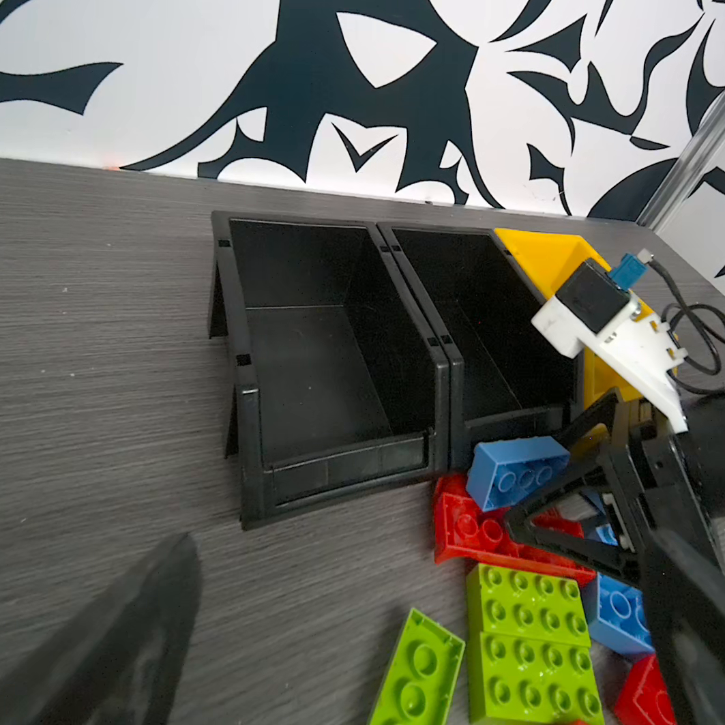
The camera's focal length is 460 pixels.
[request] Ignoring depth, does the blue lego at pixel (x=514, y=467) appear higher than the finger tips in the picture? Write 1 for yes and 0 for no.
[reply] 1
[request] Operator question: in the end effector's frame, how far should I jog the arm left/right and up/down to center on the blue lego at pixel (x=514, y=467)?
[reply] 0.066 m right and 0.126 m down
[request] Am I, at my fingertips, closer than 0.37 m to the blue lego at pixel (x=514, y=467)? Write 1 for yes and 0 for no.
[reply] 1
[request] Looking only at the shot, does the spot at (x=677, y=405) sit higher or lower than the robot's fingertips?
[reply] higher
